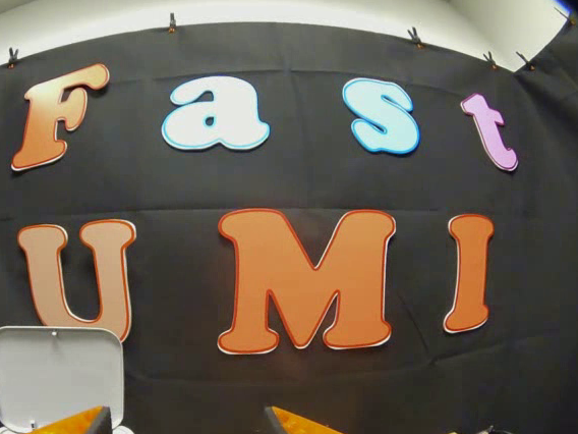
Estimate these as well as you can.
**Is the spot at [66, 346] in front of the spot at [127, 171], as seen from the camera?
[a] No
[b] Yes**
[b]

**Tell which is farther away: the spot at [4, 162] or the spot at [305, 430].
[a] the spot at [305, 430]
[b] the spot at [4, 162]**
[b]

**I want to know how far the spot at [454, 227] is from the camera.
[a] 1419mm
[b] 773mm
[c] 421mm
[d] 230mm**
[b]

